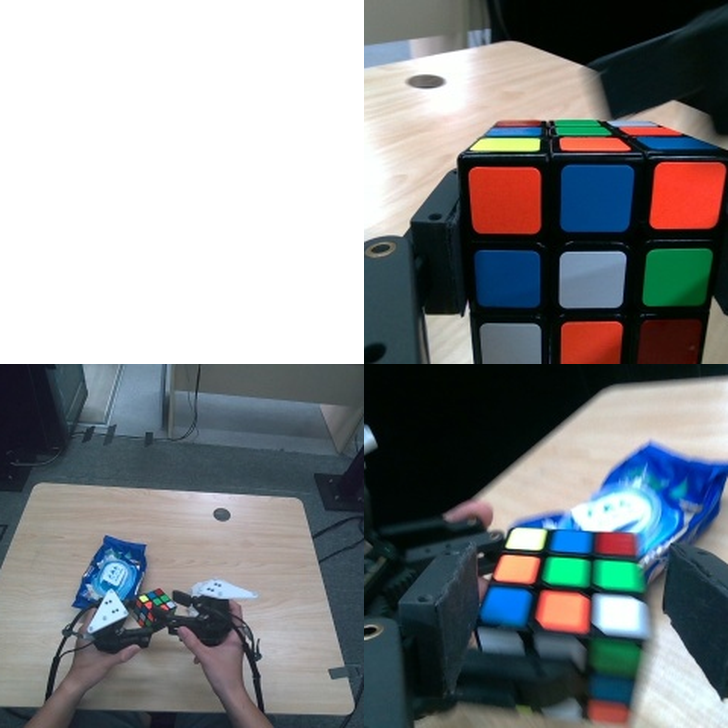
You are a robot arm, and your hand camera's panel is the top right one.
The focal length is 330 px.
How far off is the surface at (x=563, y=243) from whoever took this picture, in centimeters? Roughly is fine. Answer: roughly 8 centimeters
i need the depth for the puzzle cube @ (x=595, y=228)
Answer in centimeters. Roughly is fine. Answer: roughly 8 centimeters
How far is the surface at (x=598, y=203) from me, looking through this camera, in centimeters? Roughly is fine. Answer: roughly 7 centimeters
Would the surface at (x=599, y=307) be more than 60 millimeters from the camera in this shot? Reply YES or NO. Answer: YES
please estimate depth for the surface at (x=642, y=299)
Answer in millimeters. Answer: roughly 79 millimeters
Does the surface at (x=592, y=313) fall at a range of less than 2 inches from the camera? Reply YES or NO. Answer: NO
